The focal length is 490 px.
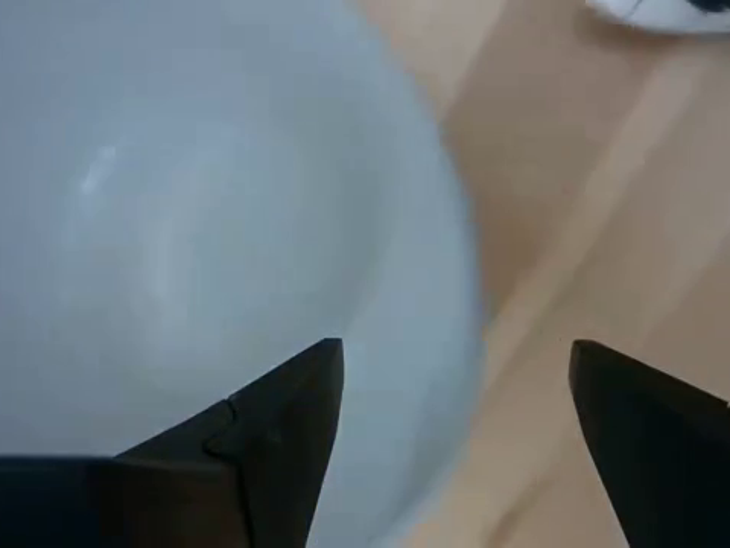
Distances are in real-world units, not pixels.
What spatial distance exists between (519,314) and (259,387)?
107mm

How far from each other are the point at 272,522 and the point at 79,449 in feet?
0.493

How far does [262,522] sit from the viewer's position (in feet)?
0.225

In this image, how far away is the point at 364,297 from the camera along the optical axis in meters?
0.173

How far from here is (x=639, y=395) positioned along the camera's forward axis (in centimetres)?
7.5

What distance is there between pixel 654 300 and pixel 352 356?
10.3 centimetres

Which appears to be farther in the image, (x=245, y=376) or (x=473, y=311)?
(x=245, y=376)

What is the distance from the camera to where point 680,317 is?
15.3cm

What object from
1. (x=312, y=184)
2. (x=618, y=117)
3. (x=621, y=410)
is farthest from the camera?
(x=312, y=184)

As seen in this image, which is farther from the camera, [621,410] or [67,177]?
[67,177]

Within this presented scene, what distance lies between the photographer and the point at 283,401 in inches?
3.01

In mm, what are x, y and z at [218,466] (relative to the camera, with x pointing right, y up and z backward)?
(-17, -22, -58)

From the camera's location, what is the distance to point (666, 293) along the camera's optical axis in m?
0.152

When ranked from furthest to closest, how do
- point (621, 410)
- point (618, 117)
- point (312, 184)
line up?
point (312, 184) > point (618, 117) > point (621, 410)

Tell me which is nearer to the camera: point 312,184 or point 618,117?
point 618,117

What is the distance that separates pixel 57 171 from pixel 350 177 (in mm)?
105

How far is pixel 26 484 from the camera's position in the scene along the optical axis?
0.125ft

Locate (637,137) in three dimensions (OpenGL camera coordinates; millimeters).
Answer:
(84, 42, -145)

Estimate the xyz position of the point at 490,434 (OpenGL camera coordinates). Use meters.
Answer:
(0.045, -0.058, -0.174)

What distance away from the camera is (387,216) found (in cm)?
16.6

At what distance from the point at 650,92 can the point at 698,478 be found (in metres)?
0.122

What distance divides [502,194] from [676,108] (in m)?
0.056

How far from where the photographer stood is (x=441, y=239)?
0.536ft
